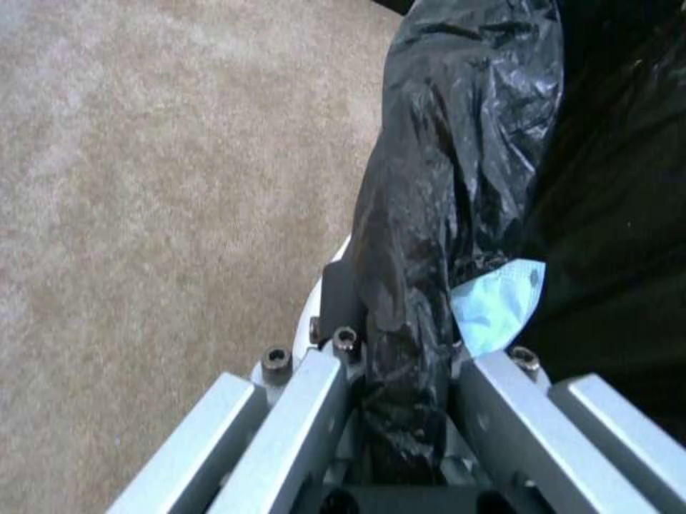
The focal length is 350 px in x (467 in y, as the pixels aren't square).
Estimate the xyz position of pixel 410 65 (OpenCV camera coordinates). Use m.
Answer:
(0.021, -0.045, 0.108)

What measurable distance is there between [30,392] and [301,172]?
1.212 ft

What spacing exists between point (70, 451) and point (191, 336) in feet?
0.419

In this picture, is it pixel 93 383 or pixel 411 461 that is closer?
pixel 411 461

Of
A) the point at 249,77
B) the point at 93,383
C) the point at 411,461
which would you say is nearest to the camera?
the point at 411,461

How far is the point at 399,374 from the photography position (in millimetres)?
89

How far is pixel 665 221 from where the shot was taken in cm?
16.9

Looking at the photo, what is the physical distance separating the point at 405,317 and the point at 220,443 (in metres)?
0.048

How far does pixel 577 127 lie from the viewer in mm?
187

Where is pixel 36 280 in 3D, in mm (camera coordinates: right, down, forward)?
(-325, 18, 367)

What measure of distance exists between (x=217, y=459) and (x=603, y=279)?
0.209m

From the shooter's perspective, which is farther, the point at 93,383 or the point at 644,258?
the point at 93,383

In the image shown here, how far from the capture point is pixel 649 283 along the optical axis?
6.87 inches

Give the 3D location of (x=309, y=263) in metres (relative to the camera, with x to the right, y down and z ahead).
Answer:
(-0.045, 0.006, 0.478)

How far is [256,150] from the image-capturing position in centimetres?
53.2

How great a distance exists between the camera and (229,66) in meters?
0.588

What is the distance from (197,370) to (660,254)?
389 millimetres

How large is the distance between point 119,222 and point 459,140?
44.3 cm

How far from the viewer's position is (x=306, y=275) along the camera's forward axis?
0.469 m

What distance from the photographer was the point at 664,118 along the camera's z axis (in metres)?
0.162

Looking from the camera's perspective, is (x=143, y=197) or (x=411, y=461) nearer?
(x=411, y=461)

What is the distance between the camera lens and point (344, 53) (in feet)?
2.314

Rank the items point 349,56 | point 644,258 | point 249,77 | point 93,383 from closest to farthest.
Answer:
point 644,258 → point 93,383 → point 249,77 → point 349,56
